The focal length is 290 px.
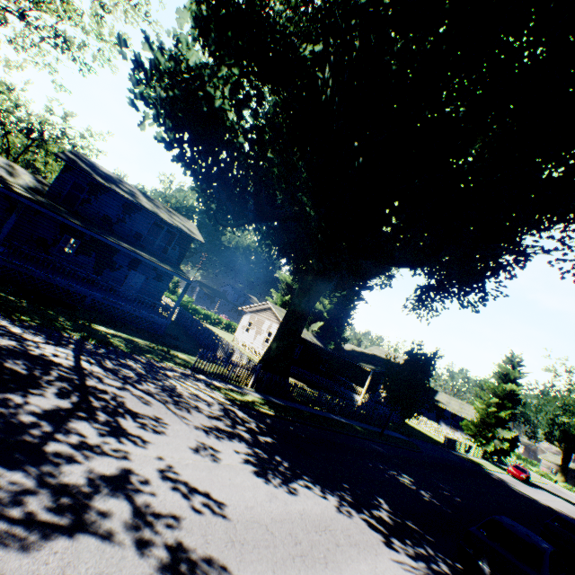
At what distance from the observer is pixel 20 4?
21688 millimetres

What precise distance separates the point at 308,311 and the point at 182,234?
13310 mm

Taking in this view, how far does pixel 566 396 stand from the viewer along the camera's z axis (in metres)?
67.6

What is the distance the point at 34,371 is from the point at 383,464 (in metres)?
15.4

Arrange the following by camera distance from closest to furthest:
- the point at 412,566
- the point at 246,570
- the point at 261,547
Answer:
the point at 246,570 < the point at 261,547 < the point at 412,566

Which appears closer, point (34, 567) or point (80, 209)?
point (34, 567)

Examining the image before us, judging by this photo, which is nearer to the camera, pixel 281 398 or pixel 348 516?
pixel 348 516

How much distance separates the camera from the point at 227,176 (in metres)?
14.8

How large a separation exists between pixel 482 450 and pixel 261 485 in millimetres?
46454

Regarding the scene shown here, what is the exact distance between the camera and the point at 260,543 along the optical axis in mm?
5621

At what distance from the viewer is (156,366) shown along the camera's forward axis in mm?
13328

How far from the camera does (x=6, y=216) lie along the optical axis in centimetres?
1894

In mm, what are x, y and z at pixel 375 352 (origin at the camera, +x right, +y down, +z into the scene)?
(17500, 13013, 57438)

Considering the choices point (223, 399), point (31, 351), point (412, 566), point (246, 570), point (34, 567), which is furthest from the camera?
point (223, 399)

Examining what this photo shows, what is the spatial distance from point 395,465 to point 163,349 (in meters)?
14.7

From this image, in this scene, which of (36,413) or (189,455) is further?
(189,455)

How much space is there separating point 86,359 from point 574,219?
83.1 feet

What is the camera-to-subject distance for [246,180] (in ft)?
48.6

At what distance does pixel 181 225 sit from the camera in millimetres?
25344

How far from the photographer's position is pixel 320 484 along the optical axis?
932 cm

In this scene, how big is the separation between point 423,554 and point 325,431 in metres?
8.19

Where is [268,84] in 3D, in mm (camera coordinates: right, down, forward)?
(-1047, -11026, 15578)

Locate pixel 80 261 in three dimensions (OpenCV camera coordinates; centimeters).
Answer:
(-1544, -191, 2144)
